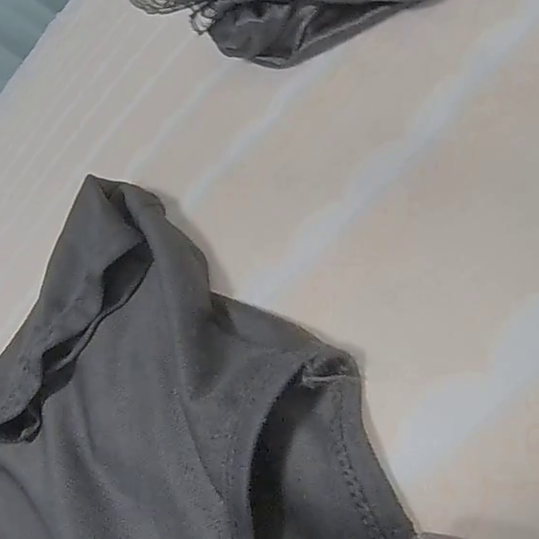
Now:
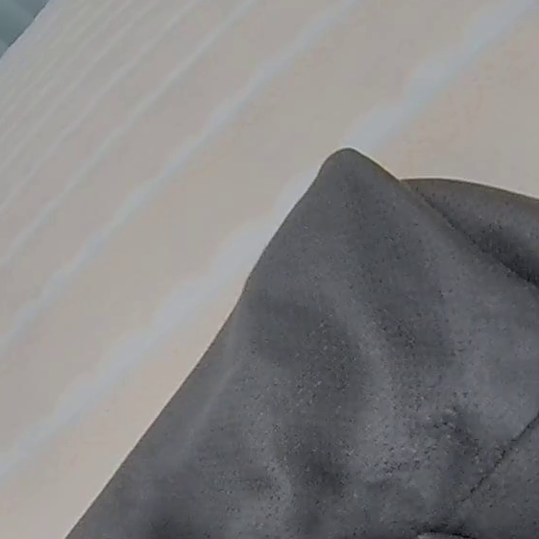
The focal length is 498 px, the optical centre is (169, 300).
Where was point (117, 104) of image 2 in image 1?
[59, 136]
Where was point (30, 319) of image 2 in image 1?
[2, 278]
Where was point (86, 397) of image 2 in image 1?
[18, 312]
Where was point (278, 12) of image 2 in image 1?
[135, 75]
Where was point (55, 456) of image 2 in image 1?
[2, 344]
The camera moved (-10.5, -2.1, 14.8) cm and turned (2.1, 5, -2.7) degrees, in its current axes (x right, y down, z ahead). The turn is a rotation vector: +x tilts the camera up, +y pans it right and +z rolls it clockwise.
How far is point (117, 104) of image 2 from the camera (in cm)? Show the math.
Match in image 1: (59, 136)
Lens distortion: too large to triangulate
Depth ≈ 30.4 cm
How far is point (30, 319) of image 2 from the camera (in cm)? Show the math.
Match in image 1: (2, 278)
Lens distortion: too large to triangulate
Depth ≈ 24.3 cm
